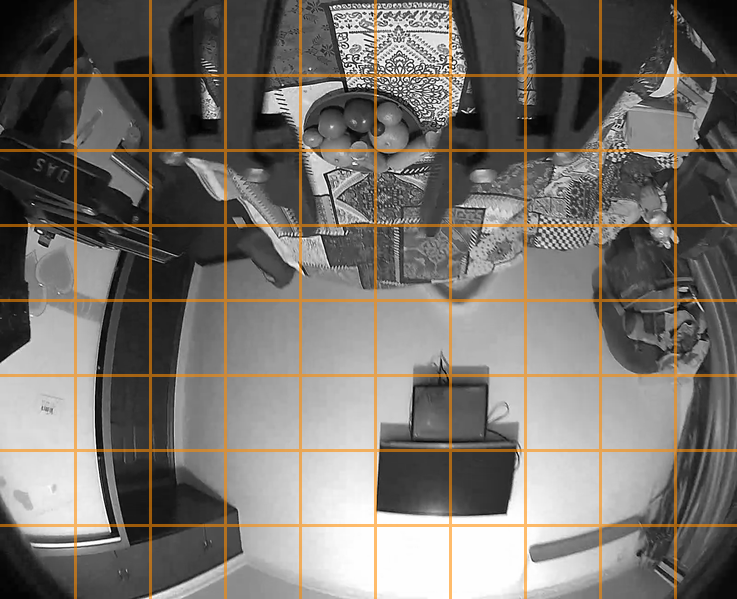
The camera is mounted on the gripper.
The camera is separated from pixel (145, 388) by 1.57 meters.
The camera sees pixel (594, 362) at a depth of 1.21 meters.
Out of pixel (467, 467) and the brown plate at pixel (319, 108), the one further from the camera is pixel (467, 467).
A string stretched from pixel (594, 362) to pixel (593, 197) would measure 1.02 meters.
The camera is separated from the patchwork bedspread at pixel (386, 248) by 0.75 meters.
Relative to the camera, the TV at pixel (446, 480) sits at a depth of 1.22 meters.
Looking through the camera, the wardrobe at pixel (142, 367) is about 1.58 meters away.
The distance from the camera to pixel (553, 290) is 1.39 meters.
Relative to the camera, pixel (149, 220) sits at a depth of 0.11 meters.
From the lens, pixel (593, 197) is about 0.68 meters away.
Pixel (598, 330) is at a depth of 1.24 meters.
